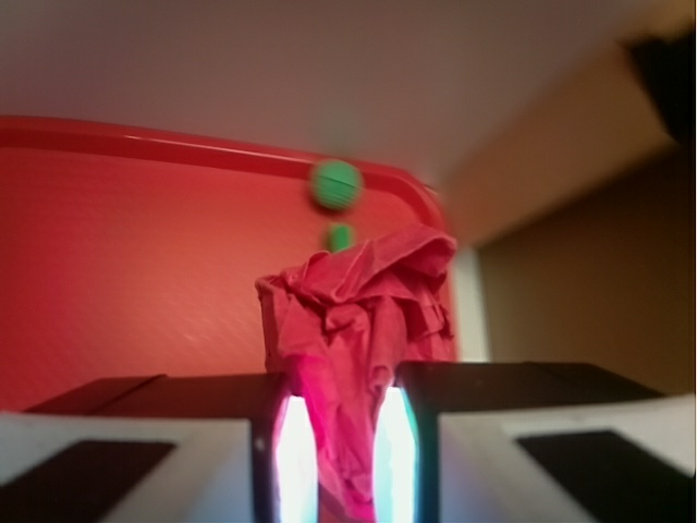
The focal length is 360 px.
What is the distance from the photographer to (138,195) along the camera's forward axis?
0.28 m

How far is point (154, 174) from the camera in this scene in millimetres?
283

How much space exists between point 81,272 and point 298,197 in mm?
177

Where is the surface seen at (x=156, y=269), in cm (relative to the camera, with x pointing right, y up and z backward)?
(-13.1, -0.2, -26.6)

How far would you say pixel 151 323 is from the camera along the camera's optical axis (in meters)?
0.26

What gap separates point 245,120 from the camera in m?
0.28

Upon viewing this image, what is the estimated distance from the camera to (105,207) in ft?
0.87

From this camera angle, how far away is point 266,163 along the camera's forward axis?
12.01 inches

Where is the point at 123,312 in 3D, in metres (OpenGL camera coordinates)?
(-0.149, -0.033, -0.253)

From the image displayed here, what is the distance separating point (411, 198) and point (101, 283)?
26.9 cm

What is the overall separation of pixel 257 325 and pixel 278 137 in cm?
15.4

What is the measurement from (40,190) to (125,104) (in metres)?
0.09

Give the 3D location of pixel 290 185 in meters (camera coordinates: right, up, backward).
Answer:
(-0.036, 0.071, -0.315)

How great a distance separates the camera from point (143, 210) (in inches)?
10.78

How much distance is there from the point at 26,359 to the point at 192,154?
0.19m

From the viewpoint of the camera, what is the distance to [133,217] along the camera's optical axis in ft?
0.89

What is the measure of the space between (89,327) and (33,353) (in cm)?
4.1

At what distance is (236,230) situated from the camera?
11.44 inches
